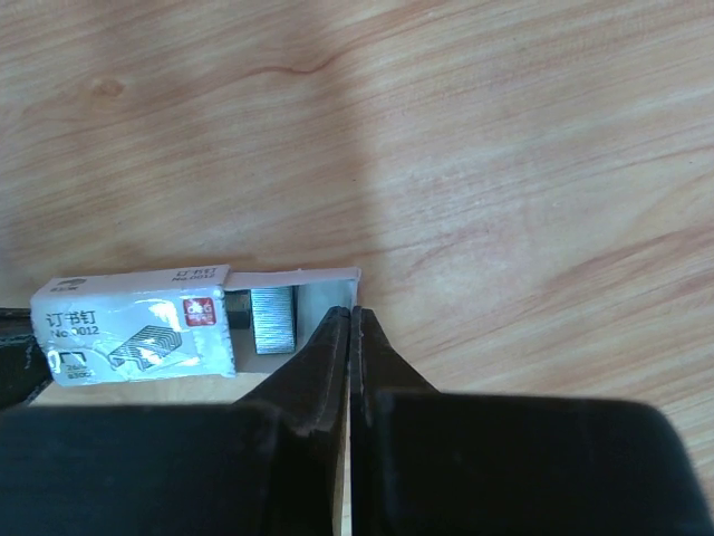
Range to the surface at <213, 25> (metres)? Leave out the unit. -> 0.136
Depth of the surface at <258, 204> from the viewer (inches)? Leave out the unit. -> 5.8
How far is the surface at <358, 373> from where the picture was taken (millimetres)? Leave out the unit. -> 94
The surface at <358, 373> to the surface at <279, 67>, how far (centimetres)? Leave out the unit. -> 9.4
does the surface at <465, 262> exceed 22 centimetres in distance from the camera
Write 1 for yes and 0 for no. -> 0
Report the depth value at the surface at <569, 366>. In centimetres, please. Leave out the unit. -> 16.3
